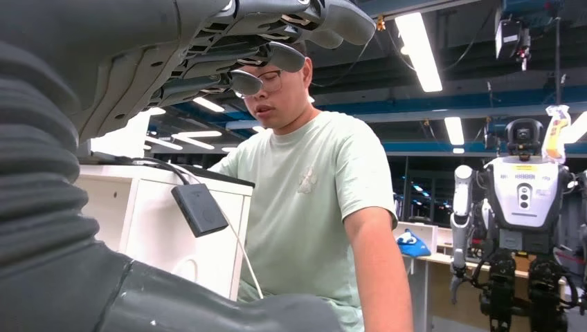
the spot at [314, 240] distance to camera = 65.0 centimeters
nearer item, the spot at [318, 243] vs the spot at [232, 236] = The spot at [232, 236]
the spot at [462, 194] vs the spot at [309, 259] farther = The spot at [462, 194]
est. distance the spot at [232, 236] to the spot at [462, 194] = 154.4 centimeters
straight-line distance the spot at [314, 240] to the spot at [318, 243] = 1.1 centimeters
